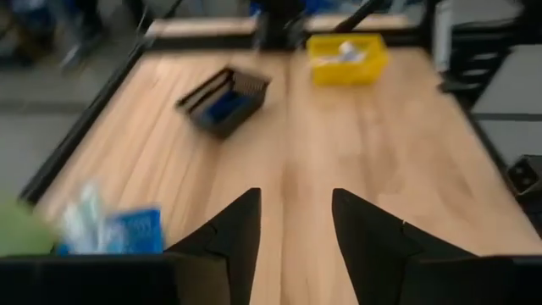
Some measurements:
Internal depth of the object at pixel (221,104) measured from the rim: 0.040 meters
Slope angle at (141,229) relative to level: 35°
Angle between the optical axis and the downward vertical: 41°
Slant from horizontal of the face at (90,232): 17°
